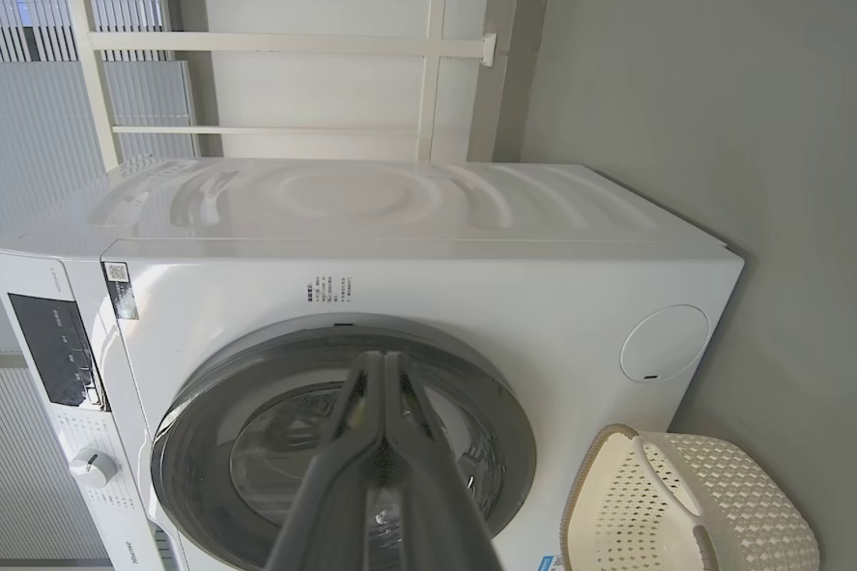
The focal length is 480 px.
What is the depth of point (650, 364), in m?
0.538
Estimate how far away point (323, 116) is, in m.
1.147
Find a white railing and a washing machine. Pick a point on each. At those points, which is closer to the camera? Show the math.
White railing: at (432, 46), depth: about 102.3 cm
Washing machine: at (213, 276), depth: about 45.5 cm
Depths: 45.5 < 102.3
Answer: washing machine
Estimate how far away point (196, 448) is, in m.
0.523
